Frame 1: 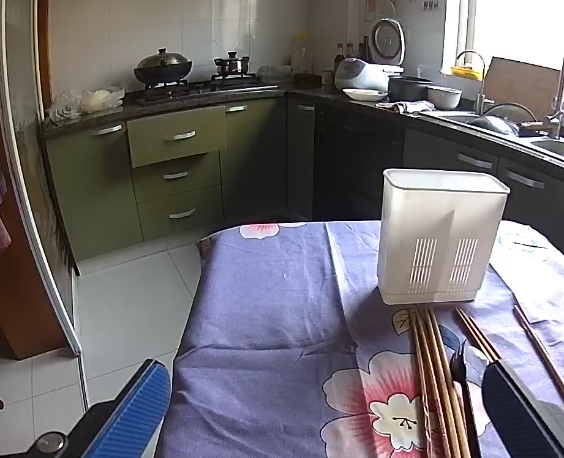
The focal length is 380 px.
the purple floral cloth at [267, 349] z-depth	38.9 centimetres
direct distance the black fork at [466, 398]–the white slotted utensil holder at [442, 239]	17.9 centimetres
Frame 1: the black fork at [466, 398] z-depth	30.4 centimetres
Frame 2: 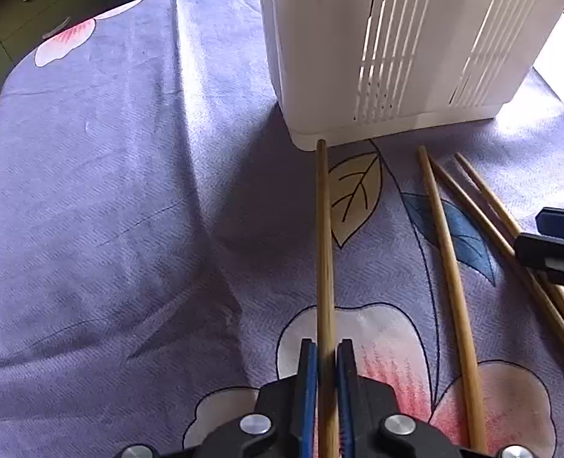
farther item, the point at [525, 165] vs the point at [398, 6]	The point at [525, 165]
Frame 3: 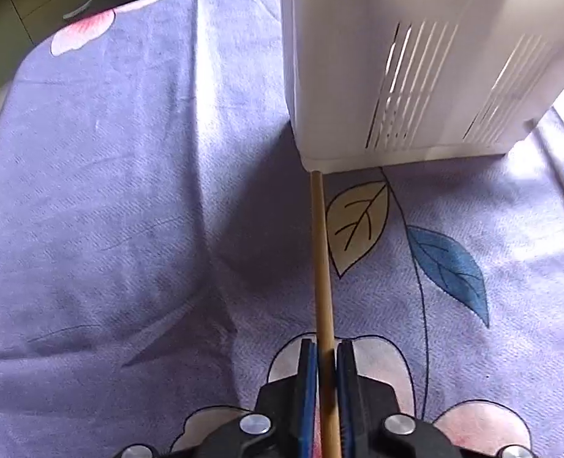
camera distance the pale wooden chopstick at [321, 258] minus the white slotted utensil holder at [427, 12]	3.6 centimetres
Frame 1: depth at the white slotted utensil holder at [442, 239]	39.8 centimetres
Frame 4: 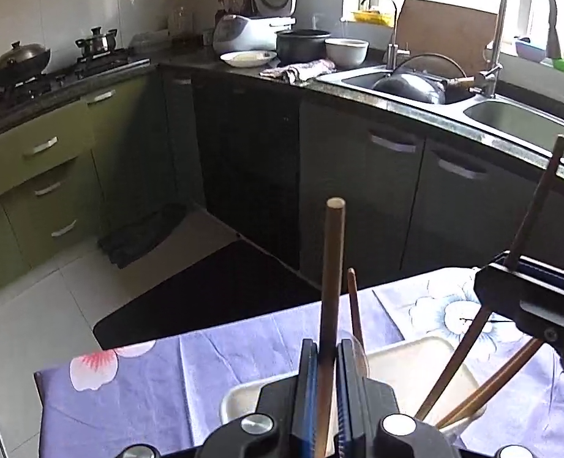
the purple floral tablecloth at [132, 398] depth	34.9 centimetres
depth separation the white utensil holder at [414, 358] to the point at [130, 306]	120.9 centimetres
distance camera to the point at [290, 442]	7.4 centimetres
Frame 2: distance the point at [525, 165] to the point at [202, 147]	18.3 centimetres
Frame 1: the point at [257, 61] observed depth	235.9 centimetres
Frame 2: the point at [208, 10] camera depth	26.3 centimetres
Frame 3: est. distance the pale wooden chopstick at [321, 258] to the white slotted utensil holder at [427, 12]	9.5 centimetres
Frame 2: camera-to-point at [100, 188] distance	19.5 centimetres
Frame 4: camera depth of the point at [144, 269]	160.7 centimetres
